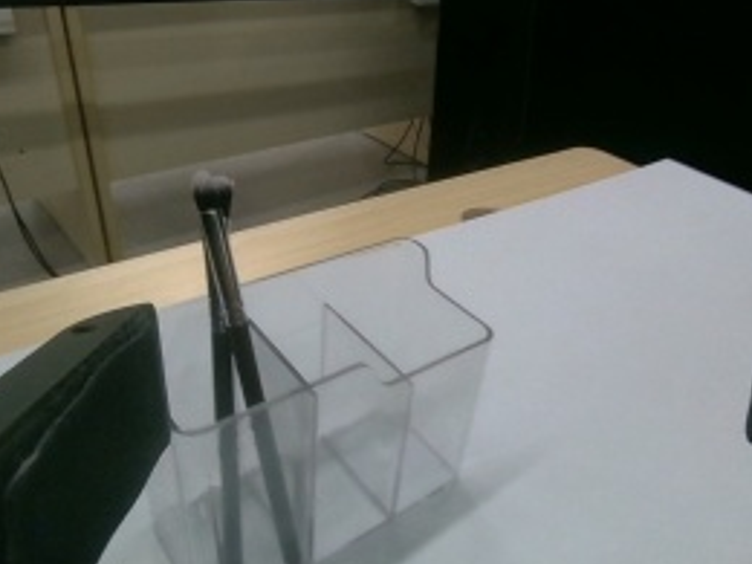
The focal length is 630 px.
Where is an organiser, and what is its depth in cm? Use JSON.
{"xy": [279, 481], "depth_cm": 20.3}
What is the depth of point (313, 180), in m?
2.009
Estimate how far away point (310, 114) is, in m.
1.704
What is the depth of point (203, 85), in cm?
146.8
